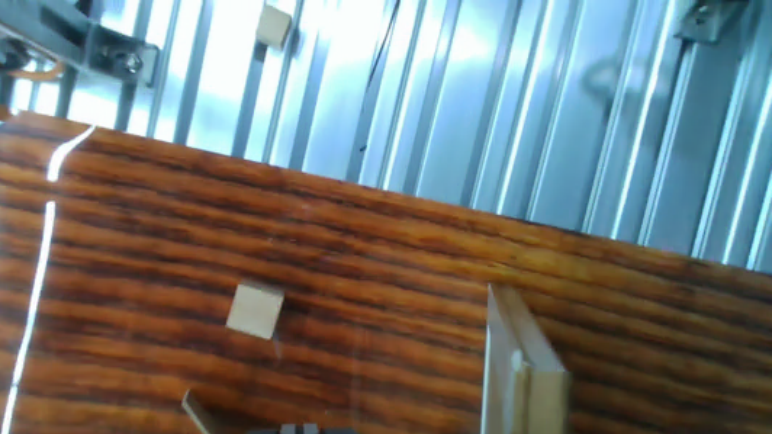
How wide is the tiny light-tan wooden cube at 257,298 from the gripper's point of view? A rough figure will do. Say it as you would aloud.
Three centimetres
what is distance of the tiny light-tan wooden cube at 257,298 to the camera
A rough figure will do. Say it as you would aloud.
Forty-two centimetres
